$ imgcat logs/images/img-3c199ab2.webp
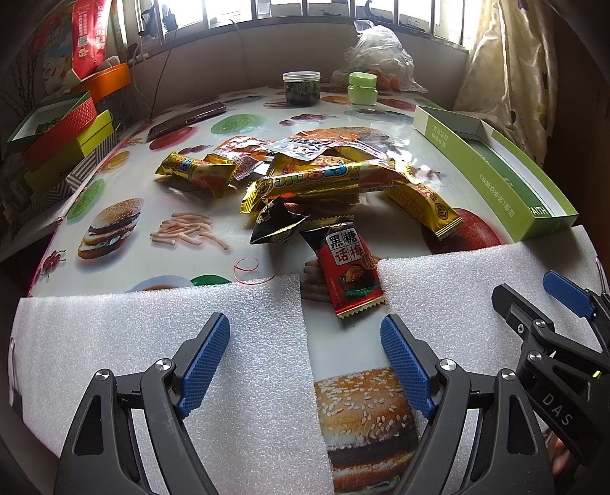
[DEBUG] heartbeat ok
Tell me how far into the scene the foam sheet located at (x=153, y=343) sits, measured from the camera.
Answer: approx. 0.112 m
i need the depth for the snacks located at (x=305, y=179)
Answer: approx. 0.165 m
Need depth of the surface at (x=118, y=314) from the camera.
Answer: approx. 0.123 m
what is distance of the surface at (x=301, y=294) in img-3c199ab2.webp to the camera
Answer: approx. 0.137 m
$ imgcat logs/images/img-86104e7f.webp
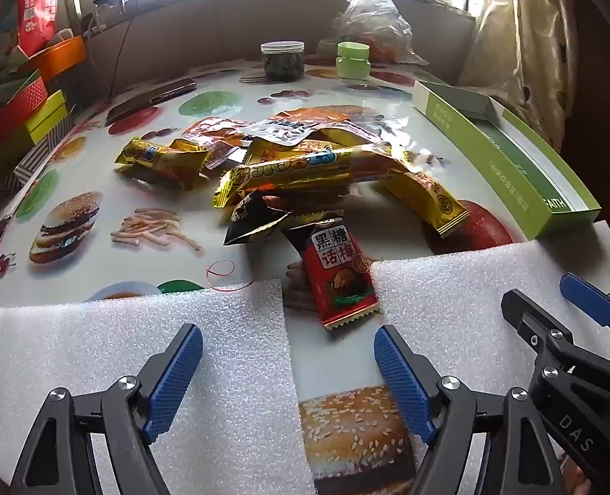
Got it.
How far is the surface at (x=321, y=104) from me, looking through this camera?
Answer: approx. 0.290 m
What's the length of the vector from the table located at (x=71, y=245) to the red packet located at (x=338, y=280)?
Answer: approx. 0.211 m
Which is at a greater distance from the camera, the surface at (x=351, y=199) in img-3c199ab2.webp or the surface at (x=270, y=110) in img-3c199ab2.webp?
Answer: the surface at (x=270, y=110) in img-3c199ab2.webp
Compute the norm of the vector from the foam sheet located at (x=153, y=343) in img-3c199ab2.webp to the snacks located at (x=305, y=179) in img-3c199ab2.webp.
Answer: approx. 0.151 m
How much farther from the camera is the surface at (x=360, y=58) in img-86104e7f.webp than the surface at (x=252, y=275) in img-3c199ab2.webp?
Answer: 0.181 m
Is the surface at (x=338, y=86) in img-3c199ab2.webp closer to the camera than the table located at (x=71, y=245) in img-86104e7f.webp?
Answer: nope
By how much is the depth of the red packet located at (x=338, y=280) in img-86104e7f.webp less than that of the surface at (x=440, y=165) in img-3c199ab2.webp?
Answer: 0.095 m
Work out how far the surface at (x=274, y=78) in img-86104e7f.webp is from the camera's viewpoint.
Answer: approx. 0.373 m
